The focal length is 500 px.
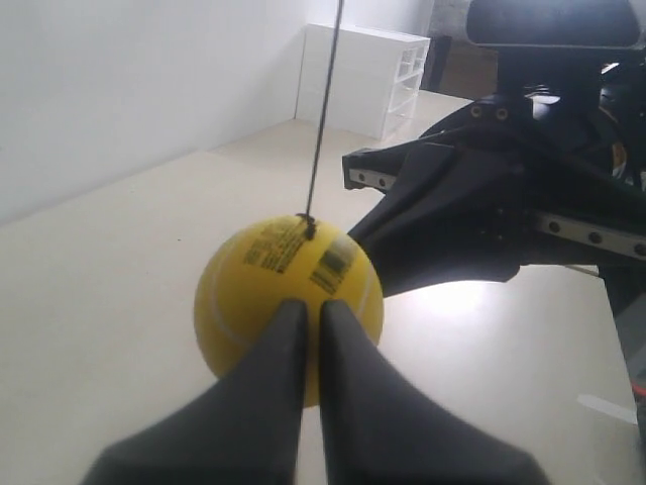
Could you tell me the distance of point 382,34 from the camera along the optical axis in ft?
3.828

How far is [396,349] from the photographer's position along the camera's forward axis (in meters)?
0.493

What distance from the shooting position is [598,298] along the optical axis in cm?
63.9

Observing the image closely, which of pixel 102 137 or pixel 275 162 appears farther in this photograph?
pixel 275 162

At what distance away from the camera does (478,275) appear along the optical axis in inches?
8.89

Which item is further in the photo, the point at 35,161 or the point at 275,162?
the point at 275,162

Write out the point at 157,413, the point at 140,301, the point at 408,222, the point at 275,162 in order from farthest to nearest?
the point at 275,162 > the point at 140,301 > the point at 157,413 > the point at 408,222

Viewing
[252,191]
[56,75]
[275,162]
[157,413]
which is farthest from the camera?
[275,162]

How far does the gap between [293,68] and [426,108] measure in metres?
0.550

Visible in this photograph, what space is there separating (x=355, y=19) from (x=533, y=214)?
1.329 m

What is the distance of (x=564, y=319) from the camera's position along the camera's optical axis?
0.583 m

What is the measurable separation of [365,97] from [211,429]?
115.3cm

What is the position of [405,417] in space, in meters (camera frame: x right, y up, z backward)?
(0.011, -0.026, -0.067)

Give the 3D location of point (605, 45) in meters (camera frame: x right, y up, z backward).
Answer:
(0.113, 0.069, -0.199)

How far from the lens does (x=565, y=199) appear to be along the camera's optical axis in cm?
20.5

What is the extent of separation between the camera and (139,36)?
2.298ft

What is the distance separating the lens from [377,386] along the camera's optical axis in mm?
77

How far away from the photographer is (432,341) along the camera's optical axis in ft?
1.681

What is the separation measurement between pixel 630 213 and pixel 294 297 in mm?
142

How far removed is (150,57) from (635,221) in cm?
69.7

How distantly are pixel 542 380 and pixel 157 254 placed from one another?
1.421 feet

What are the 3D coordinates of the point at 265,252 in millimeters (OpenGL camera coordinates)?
(-15, -9, -133)

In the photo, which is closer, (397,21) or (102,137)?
(102,137)
